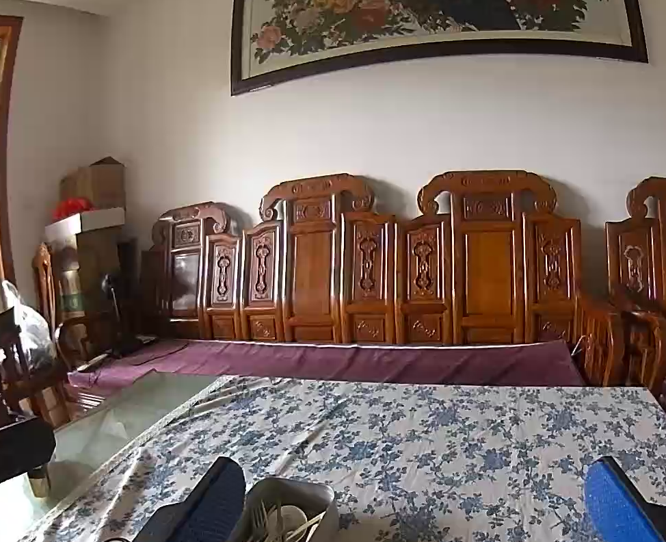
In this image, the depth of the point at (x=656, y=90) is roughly 1.19 metres.
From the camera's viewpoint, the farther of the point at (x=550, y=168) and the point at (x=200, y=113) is the point at (x=200, y=113).
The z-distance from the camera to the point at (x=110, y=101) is 2.25 metres.
